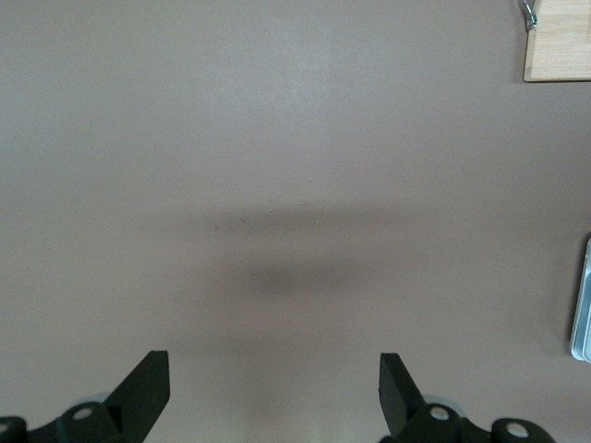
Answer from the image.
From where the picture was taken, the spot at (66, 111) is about 46.2 cm away.
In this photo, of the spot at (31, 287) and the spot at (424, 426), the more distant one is the spot at (31, 287).
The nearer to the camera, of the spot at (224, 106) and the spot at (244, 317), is the spot at (224, 106).
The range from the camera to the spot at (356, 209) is 50.0 cm.
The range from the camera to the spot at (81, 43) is 44.0 cm.
